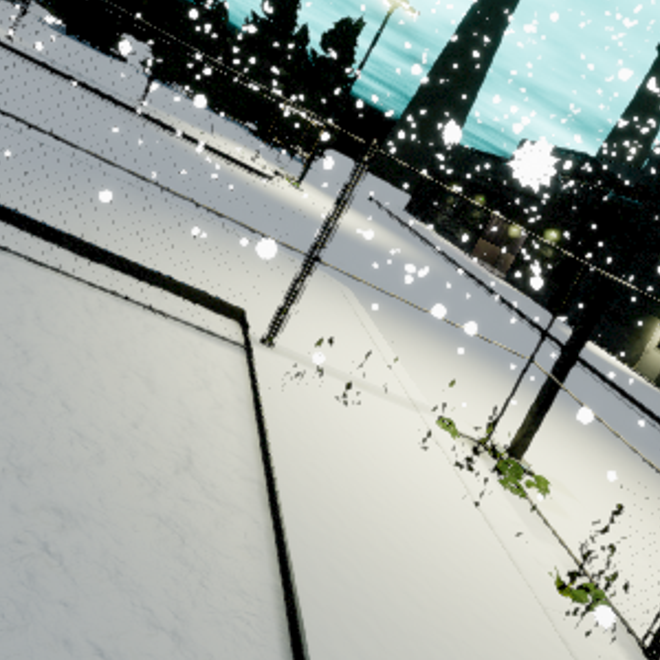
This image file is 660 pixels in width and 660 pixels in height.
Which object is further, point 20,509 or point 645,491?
point 645,491

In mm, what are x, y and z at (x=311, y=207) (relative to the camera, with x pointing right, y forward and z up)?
(-717, 29275, 5218)

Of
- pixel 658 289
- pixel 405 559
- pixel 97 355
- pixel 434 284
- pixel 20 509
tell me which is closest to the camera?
pixel 20 509

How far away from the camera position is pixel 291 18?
56869 millimetres

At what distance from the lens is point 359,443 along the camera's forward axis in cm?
789

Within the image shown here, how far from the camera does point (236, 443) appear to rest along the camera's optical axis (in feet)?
22.6

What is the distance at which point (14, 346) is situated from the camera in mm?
6500

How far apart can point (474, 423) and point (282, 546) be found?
22.2 ft

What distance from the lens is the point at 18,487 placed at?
4.92 m

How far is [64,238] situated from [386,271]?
47.0 feet

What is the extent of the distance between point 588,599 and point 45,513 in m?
5.07

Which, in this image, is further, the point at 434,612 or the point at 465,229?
the point at 465,229

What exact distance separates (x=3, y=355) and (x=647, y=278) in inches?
1289

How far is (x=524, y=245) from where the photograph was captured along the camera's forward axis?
4423 cm

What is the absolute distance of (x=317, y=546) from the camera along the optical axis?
5.65 meters

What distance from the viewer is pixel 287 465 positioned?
21.7 feet

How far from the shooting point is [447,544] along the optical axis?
22.1 feet

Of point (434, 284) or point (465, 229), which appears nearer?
point (434, 284)

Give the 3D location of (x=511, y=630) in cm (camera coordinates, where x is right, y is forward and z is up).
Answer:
(145, 591, -228)

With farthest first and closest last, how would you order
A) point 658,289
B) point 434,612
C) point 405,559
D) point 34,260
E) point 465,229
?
point 465,229 → point 658,289 → point 34,260 → point 405,559 → point 434,612

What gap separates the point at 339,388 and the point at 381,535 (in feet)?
10.1

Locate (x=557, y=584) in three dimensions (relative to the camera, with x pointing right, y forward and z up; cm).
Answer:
(226, 724, -241)

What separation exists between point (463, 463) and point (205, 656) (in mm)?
4926
